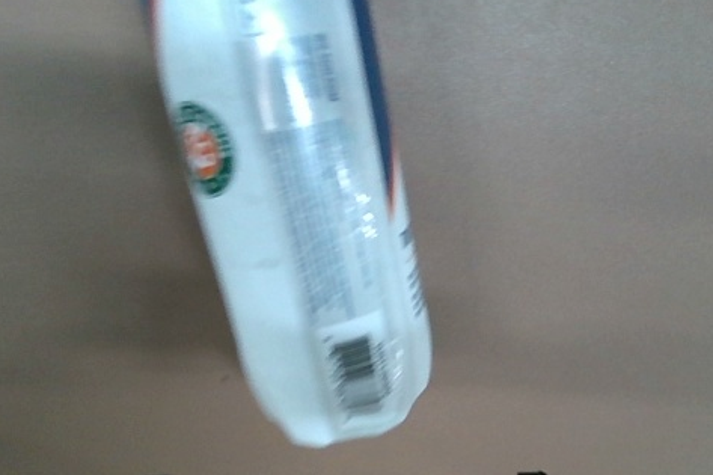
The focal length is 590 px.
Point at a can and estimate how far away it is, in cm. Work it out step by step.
Position in the image: (285, 180)
Endpoints: (189, 185), (390, 140)
Apparent size = √((390 − 189)² + (185 − 140)²) = 206 px
Physical size ≈ 6.5 cm
Depth = focal length × physical size ÷ apparent size = 590 × 6.5 ÷ 206 = 18.6 cm
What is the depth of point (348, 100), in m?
0.172
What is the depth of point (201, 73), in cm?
16.2
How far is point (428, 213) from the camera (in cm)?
25.5
